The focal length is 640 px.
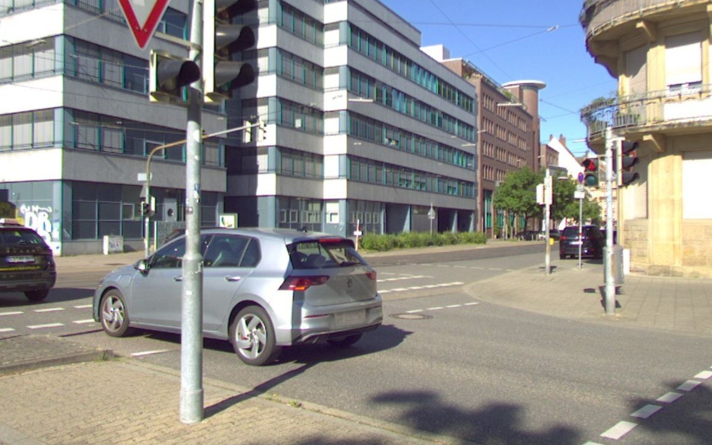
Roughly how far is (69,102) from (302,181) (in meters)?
22.1

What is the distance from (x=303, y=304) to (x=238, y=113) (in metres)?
45.8

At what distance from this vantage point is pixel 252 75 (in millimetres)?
4675

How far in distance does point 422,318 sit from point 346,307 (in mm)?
4304

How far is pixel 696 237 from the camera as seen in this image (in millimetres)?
18611

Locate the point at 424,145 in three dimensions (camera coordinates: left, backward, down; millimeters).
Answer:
(-7569, -72244, -8433)

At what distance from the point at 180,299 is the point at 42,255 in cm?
561

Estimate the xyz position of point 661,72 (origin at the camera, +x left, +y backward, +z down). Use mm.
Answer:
(-9048, -19322, -4325)

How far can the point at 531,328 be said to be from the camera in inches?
406

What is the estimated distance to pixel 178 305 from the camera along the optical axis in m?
7.68

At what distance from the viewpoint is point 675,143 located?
19.0 m

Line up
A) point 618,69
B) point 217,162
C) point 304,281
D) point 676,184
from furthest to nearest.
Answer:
1. point 217,162
2. point 618,69
3. point 676,184
4. point 304,281

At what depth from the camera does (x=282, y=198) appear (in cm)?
5031

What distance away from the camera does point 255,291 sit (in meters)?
6.85

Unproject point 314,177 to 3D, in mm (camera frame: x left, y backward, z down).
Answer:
(3578, -54903, -3743)

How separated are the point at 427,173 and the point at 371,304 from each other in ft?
217

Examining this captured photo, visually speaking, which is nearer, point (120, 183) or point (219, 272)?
point (219, 272)

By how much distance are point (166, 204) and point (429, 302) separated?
30.1 m

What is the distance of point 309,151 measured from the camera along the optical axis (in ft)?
177

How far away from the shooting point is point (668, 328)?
34.5 feet

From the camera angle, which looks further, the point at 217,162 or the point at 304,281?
the point at 217,162

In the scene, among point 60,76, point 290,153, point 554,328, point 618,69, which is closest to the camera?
point 554,328

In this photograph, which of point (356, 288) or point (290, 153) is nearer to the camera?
point (356, 288)
